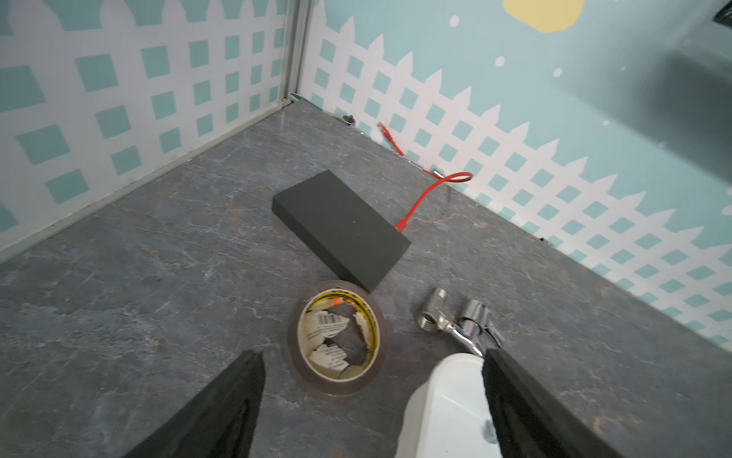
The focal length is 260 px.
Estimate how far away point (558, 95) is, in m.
0.423
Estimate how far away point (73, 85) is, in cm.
22.0
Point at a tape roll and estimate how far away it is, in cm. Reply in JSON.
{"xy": [334, 382], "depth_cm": 21.4}
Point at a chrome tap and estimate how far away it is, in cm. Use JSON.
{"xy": [471, 329], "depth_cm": 29.5}
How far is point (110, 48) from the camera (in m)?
0.234
